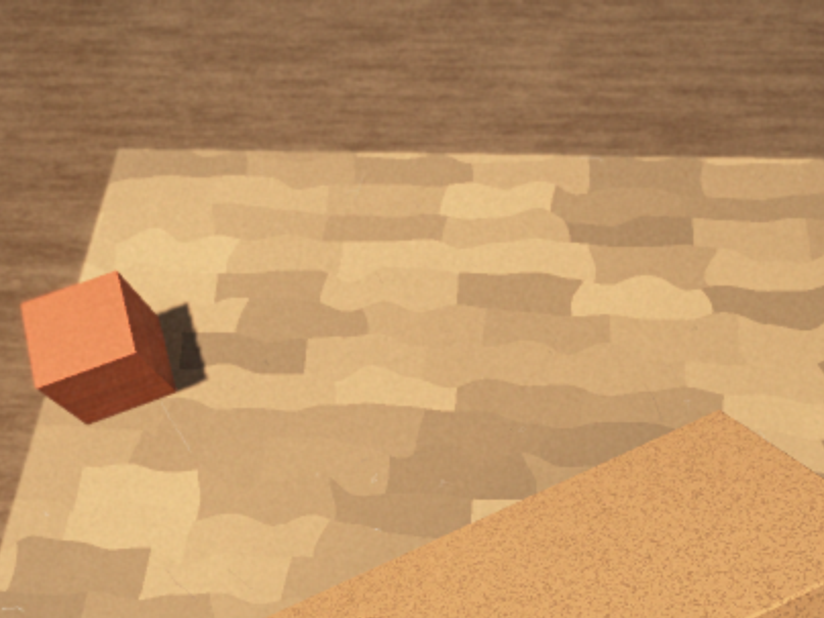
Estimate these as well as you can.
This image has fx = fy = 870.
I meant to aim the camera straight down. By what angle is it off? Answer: About 30°.
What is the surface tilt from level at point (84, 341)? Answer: About 0°.
